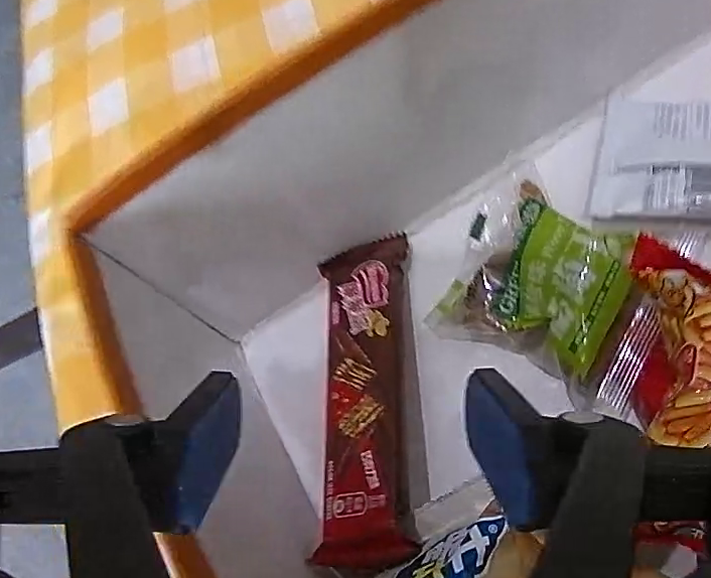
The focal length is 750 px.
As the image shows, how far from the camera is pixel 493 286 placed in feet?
0.826

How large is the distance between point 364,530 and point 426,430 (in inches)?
2.20

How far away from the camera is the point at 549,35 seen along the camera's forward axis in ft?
0.786

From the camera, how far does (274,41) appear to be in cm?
36.4

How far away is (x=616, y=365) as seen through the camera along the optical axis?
0.737 feet

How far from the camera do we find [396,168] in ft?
0.858

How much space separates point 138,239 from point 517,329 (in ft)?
0.421

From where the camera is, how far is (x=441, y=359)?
0.903ft

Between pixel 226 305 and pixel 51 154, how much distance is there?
0.598 feet

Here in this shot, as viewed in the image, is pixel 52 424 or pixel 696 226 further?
pixel 52 424

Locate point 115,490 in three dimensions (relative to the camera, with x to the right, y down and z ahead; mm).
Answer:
(-28, 25, 85)

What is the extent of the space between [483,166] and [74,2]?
1.028ft

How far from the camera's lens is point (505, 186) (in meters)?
0.291

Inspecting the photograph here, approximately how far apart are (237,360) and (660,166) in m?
0.175

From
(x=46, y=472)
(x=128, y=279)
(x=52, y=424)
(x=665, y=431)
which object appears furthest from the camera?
(x=52, y=424)

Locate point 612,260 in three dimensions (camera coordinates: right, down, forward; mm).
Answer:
(80, -8, 225)

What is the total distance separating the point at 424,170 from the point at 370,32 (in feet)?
0.243

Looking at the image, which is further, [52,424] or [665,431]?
[52,424]

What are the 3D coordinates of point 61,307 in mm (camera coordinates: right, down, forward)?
(-83, 7, 203)

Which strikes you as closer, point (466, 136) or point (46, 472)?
point (46, 472)

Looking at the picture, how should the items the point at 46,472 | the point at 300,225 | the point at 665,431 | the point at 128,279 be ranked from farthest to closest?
the point at 300,225
the point at 128,279
the point at 665,431
the point at 46,472

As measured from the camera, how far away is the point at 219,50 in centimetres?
37.5

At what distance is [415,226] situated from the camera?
0.294 metres
